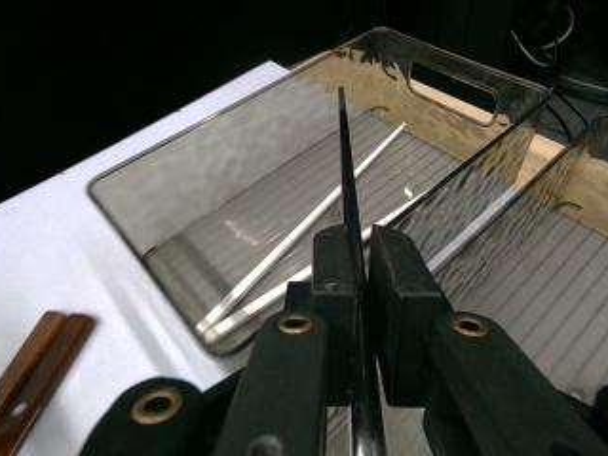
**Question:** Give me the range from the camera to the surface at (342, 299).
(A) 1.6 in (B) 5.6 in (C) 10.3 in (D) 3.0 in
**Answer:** D

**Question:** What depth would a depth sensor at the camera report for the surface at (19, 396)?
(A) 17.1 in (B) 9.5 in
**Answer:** B

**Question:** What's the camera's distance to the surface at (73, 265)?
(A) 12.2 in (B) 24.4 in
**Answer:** A

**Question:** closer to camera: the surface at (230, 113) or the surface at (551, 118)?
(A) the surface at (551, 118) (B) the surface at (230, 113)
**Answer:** B

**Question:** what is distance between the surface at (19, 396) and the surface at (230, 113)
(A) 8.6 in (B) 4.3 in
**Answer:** A

